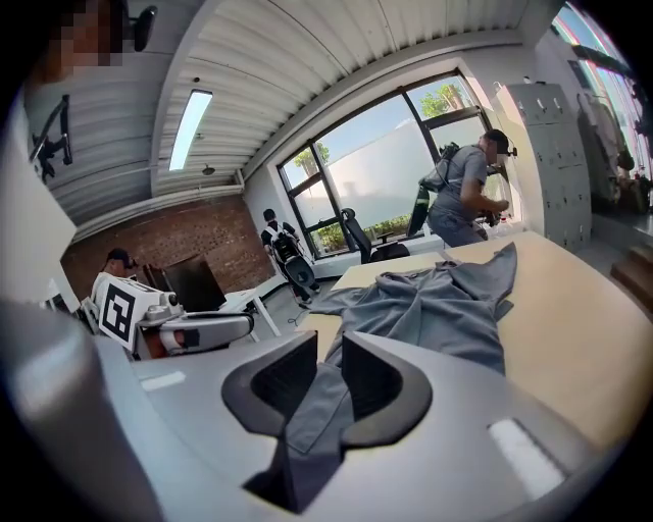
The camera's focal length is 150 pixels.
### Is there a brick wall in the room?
Yes, there is a brick wall at the back of the room.

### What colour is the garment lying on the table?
The garment is grey.

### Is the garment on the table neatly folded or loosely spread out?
It is loosely spread out and rumpled.

### Please give distance of pixel column 271, row 204 from the garment at column 439, row 302.
~3.15 meters

### In terms of depth, which comes first from the camera: the garment at column 439, row 302 or pixel column 418, row 274?
The garment at column 439, row 302

### What is the depth value of pixel column 271, row 204?
~2.87 meters

